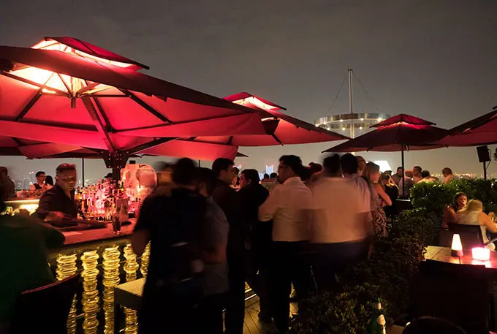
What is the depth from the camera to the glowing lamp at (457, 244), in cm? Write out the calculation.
Edge pixels: (456, 233), (457, 257)
Actual size parallel to the image plane ~ 26.4 cm
Apparent size = sqrt((457 - 456)**2 + (257 - 233)**2) = 24 px
Focal length ~ 380 px
Distance = focal length * actual size / apparent size = 380 * 26.4 / 24 = 418.0 cm
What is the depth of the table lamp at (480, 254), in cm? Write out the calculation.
Edge pixels: (471, 254), (490, 254)
Actual size parallel to the image plane ~ 20.1 cm
Apparent size = 490 - 471 = 19 px
Distance = focal length * actual size / apparent size = 380 * 20.1 / 19 = 402.0 cm
